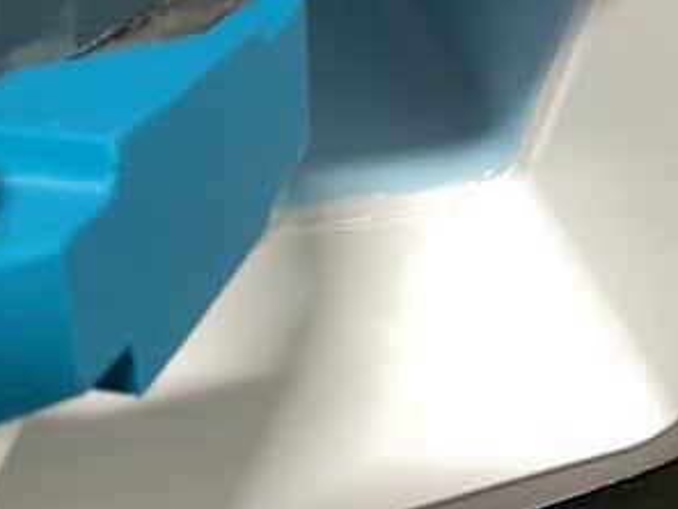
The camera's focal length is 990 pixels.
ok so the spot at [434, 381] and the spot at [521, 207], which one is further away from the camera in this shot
the spot at [521, 207]

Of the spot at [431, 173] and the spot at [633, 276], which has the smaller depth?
the spot at [633, 276]

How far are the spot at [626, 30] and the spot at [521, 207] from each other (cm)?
about 6.1 centimetres

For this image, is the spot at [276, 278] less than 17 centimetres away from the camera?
no

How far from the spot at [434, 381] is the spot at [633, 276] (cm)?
about 5.2 centimetres

